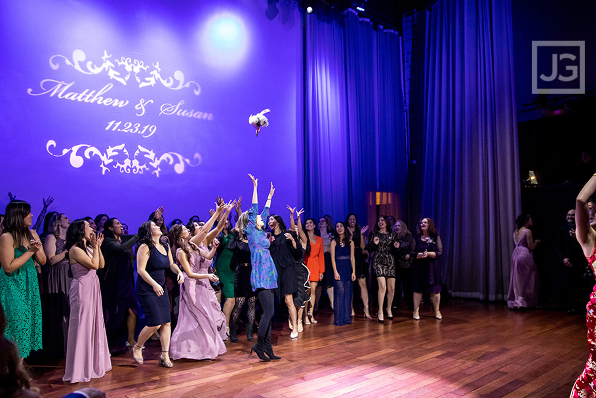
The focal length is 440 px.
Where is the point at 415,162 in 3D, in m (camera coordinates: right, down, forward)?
(2.76, -0.85, 10.39)

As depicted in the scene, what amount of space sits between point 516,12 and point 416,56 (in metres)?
2.23

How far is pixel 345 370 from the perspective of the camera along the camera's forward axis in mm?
4274

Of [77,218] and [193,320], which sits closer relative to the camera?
[193,320]

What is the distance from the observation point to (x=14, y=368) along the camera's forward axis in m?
1.21

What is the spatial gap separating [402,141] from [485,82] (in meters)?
2.28

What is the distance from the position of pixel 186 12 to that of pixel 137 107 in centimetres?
189

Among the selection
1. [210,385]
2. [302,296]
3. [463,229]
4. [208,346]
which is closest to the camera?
[210,385]

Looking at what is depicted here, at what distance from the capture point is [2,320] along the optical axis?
4.03ft

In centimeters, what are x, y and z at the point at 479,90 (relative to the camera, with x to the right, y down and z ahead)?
(363, -216, 883)

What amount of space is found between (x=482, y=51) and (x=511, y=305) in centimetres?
494

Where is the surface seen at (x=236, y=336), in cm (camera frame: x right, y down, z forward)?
(-80, 177, 573)

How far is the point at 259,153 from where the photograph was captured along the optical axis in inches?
314

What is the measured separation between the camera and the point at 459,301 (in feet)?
28.0

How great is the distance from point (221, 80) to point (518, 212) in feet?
19.4

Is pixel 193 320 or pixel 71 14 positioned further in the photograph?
pixel 71 14

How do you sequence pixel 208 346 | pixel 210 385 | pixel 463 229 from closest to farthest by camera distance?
pixel 210 385
pixel 208 346
pixel 463 229

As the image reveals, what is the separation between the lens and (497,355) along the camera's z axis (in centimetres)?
465

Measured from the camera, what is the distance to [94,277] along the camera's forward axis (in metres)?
4.34

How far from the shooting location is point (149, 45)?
22.6 ft

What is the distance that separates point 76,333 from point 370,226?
655 cm

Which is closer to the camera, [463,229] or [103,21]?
[103,21]

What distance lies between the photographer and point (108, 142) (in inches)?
251
